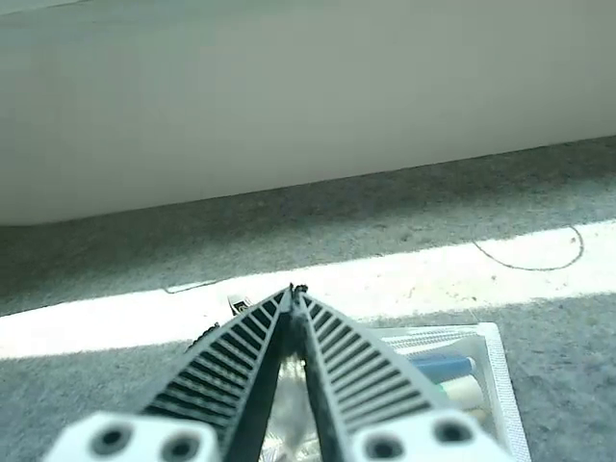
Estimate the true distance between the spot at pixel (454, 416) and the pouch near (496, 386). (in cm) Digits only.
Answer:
22.3
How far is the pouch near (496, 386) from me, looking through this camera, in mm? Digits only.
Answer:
271
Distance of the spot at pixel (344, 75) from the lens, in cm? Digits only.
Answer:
47.2
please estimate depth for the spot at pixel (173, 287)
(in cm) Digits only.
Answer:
42.4
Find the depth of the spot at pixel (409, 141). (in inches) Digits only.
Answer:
20.6
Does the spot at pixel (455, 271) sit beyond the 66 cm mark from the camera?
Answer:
No
